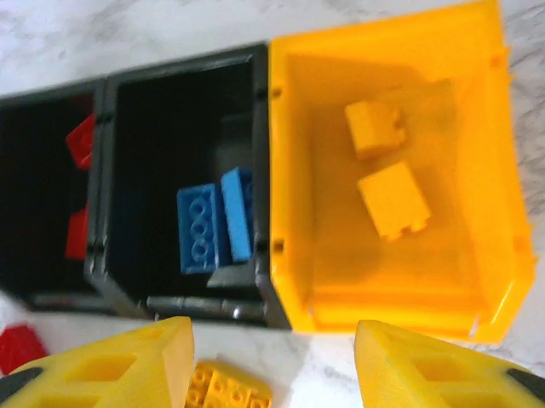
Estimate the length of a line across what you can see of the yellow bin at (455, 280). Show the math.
Physical span ≈ 12.0 cm
Opposite edges: (270, 199), (515, 168)
Span in pixels = √((515 - 270)² + (199 - 168)²) = 247 px
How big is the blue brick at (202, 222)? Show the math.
Physical span ≈ 6.7 cm
Opposite edges: (200, 185), (205, 272)
Span in pixels = √((205 - 200)² + (272 - 185)²) = 87 px
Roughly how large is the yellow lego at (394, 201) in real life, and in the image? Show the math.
Physical span ≈ 3.9 cm
Opposite edges: (381, 170), (407, 228)
Span in pixels = √((407 - 381)² + (228 - 170)²) = 64 px
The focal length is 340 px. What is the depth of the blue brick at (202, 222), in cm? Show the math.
Distance from the camera = focal length × physical span / span in pixels = 340 × 6.7 / 87 = 26.2 cm
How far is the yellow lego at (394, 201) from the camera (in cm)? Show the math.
Distance from the camera = focal length × physical span / span in pixels = 340 × 3.9 / 64 = 20.7 cm
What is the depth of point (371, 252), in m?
0.24
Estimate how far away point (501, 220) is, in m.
0.16
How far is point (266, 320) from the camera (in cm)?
22.2
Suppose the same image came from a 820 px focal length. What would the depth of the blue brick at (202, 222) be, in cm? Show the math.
Distance from the camera = focal length × physical span / span in pixels = 820 × 6.7 / 87 = 63.1 cm
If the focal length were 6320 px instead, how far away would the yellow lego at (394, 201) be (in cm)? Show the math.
Distance from the camera = focal length × physical span / span in pixels = 6320 × 3.9 / 64 = 385.1 cm
